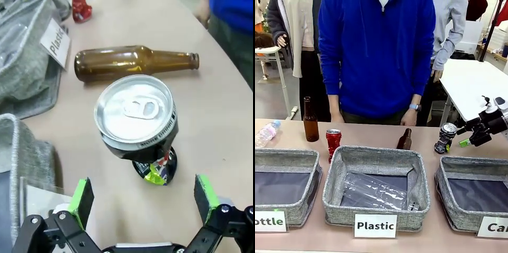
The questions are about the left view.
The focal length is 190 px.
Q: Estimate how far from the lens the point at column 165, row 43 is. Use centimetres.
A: Depth: 34.7 cm.
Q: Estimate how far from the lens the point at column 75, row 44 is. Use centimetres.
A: Depth: 40.1 cm.
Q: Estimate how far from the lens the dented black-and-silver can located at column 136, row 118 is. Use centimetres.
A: Depth: 12.4 cm.
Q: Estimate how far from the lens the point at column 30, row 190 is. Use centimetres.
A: Depth: 16.5 cm.
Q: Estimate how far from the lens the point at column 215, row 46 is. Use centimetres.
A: Depth: 32.4 cm.
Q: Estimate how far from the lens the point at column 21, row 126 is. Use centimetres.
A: Depth: 19.5 cm.
